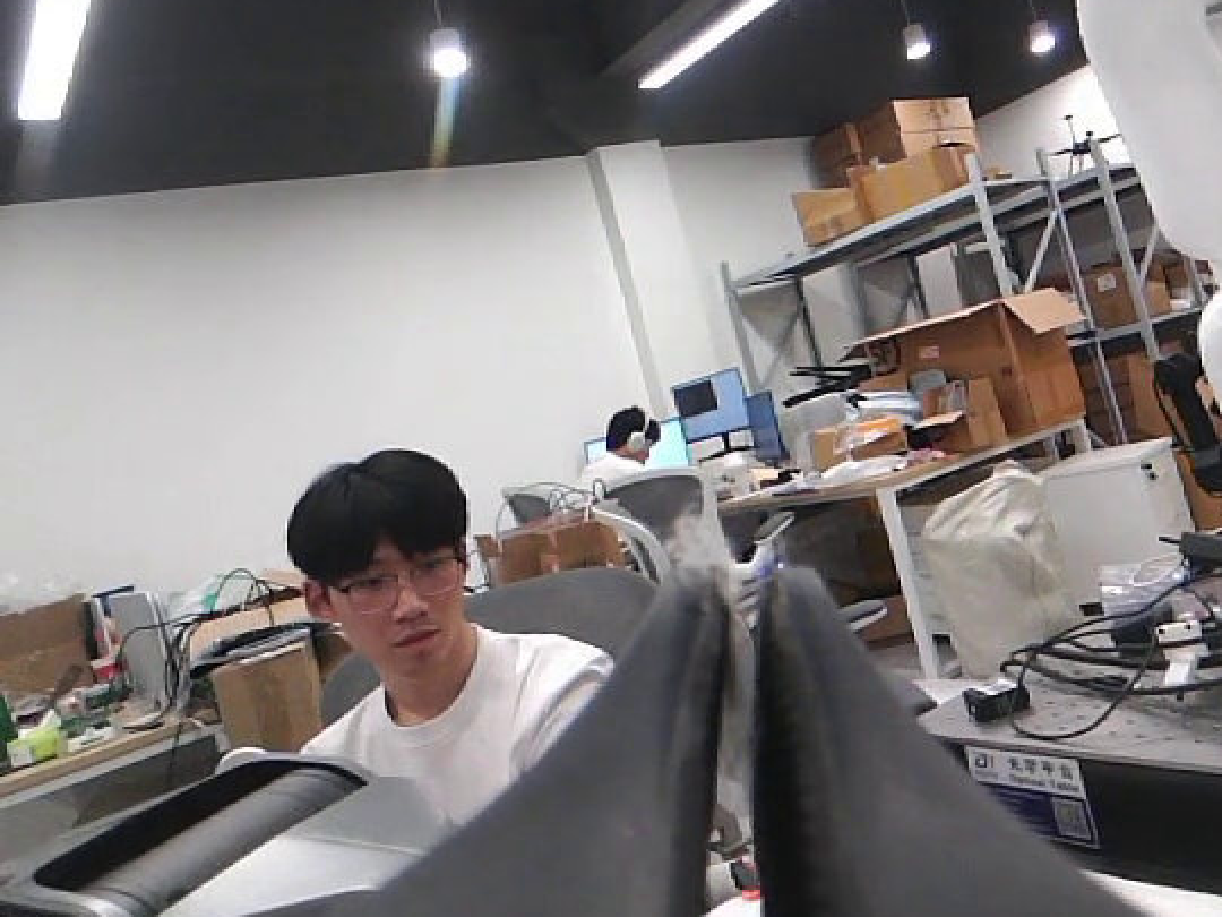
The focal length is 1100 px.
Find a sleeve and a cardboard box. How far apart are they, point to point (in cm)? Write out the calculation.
Sleeve: at (566, 678), depth ≈ 114.3 cm
Cardboard box: at (1008, 343), depth ≈ 388.5 cm
Difference across the image ≈ 119.2 cm
Depth difference = 388.5 − 114.3 = 274.2 cm
Straight-line distance = √(difference across the image² + depth difference²) = √(119.2² + 274.2²) = 299.0 cm
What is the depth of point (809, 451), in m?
4.125
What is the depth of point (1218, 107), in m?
0.773
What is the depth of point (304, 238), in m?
4.558
